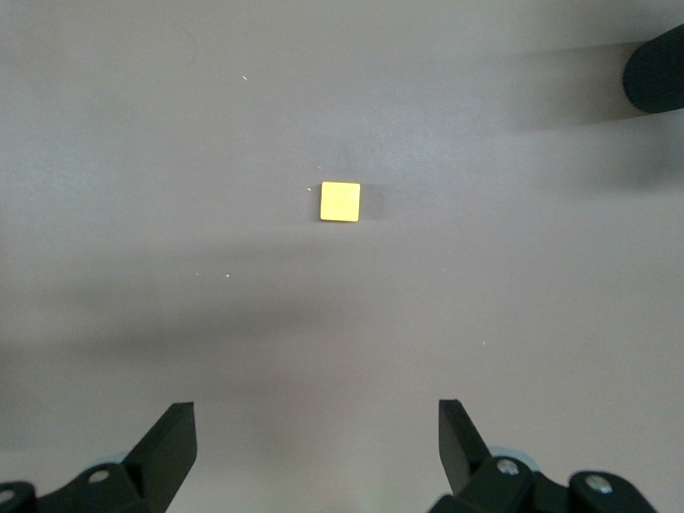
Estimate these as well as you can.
how far to strafe and how far to raise or lower to aim at the small bright yellow cube
Move 0.9 centimetres right and 9.5 centimetres up to align with the small bright yellow cube.
What distance separates the small bright yellow cube from the camera?
About 53.6 centimetres.
